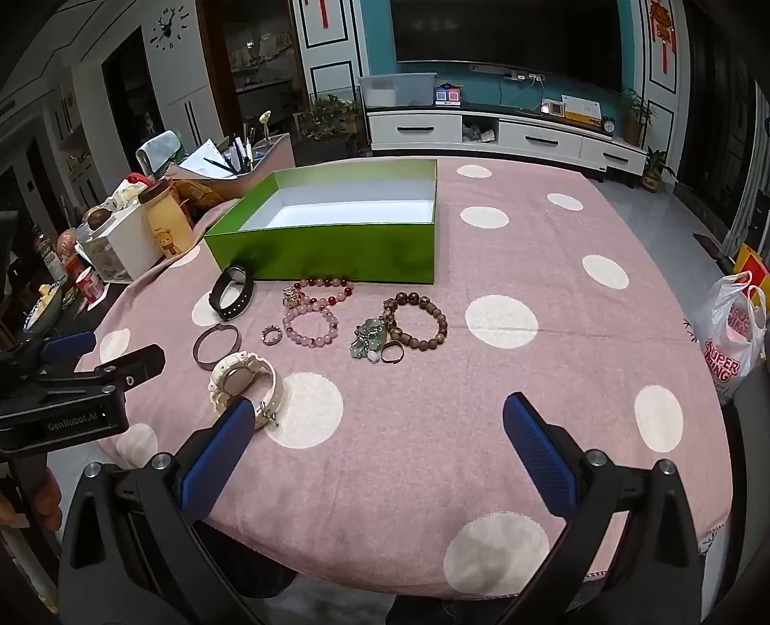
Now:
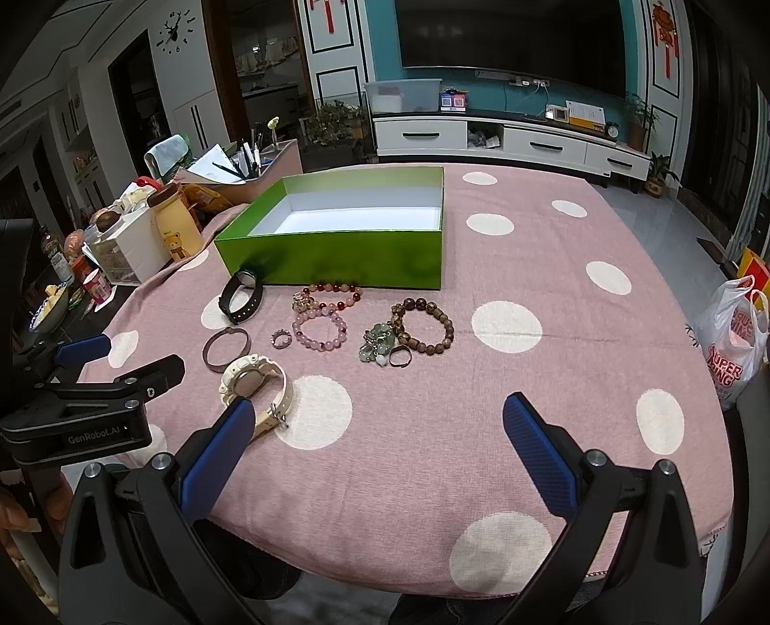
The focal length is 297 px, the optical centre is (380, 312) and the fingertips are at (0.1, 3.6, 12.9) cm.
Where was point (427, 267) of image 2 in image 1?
[418, 261]
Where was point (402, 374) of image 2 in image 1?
[394, 371]
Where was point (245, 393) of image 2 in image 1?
[235, 391]
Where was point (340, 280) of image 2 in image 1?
[331, 274]
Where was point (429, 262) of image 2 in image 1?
[421, 256]
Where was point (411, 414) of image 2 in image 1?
[403, 411]
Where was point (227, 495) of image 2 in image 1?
[222, 494]
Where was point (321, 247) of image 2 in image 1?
[312, 241]
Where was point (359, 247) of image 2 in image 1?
[350, 241]
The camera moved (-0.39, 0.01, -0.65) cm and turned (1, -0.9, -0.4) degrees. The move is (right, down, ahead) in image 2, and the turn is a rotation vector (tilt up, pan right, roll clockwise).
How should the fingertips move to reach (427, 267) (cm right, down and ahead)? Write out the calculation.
In image 1: (418, 261)
Lens distortion: small
Without the rotation = (418, 261) rotated by (-1, 0.9, 0.4) degrees = (423, 267)
Disparity in x = 423 − 427 = -4 px, too small to triangulate
Depth by eye ≈ 29.7 cm
Right of the camera = (x − centre x) × depth ÷ focal length = (427 − 380) × 29.7 ÷ 297 = 4.7 cm
Down from the camera = (y − centre y) × depth ÷ focal length = (267 − 312) × 29.7 ÷ 297 = -4.5 cm
Offset = (right, down, depth) − fingertips = (4.7, -4.5, 29.7) − (0.1, 3.6, 12.9) = (4.6, -8.1, 16.8) cm
Is that point where the fingertips would close? no
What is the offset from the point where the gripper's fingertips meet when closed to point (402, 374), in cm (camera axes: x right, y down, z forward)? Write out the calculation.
In image 1: (394, 371)
Lens distortion: small
Without the rotation = (394, 371) rotated by (-1, 0.9, 0.4) degrees = (398, 377)
Disparity in x = 398 − 402 = -4 px, too small to triangulate
Depth by eye ≈ 24.8 cm
Right of the camera = (x − centre x) × depth ÷ focal length = (402 − 380) × 24.8 ÷ 297 = 1.8 cm
Down from the camera = (y − centre y) × depth ÷ focal length = (374 − 312) × 24.8 ÷ 297 = 5.2 cm
Offset = (right, down, depth) − fingertips = (1.8, 5.2, 24.8) − (0.1, 3.6, 12.9) = (1.7, 1.6, 11.9) cm
Is that point where the fingertips would close? no
